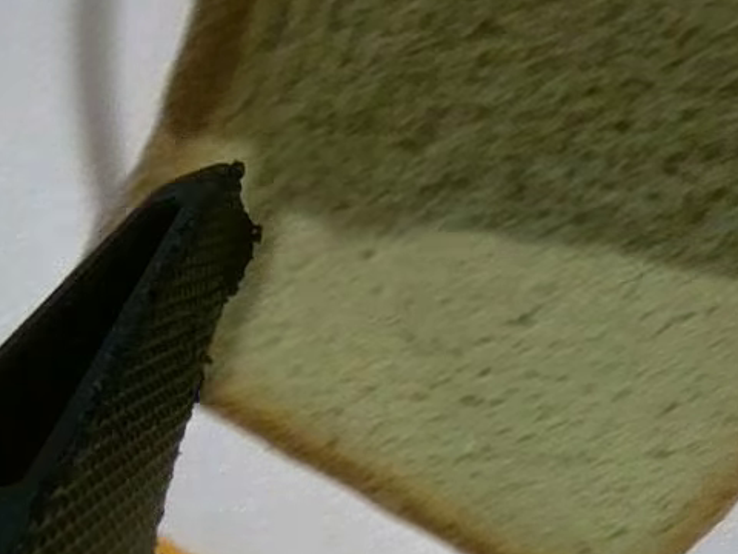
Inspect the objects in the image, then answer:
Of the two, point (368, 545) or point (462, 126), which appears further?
point (368, 545)

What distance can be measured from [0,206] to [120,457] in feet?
0.33

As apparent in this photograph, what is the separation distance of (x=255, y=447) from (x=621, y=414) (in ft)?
0.23

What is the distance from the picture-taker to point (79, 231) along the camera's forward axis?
18.1 cm

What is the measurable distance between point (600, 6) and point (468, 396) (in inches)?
2.45

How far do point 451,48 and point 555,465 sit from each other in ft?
0.22

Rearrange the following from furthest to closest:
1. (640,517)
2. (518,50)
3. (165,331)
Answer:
1. (640,517)
2. (518,50)
3. (165,331)

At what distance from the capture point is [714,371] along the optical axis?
0.462 ft

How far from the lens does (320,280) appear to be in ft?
0.49

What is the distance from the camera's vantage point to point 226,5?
13.3cm

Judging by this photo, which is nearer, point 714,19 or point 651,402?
point 714,19

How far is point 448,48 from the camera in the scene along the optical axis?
12.9 cm

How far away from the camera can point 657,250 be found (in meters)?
0.13

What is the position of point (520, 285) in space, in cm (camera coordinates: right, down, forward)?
(2.2, 0.1, 14.2)

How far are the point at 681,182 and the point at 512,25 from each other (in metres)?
0.03

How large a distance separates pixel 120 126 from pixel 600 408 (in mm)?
92

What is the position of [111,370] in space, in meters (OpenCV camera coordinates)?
(-0.022, 0.008, 0.089)

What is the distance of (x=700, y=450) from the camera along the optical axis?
0.485 ft

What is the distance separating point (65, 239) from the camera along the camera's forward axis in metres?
0.18

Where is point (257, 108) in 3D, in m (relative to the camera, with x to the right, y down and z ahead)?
(-0.015, -0.023, 0.138)

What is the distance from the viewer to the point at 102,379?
87 millimetres

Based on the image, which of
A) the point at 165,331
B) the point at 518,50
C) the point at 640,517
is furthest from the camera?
the point at 640,517
